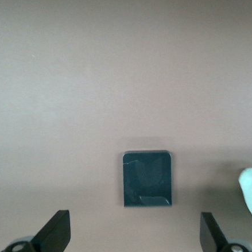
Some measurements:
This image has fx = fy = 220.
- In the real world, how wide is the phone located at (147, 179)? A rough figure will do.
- 7 cm
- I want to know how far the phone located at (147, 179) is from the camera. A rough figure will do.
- 34 cm
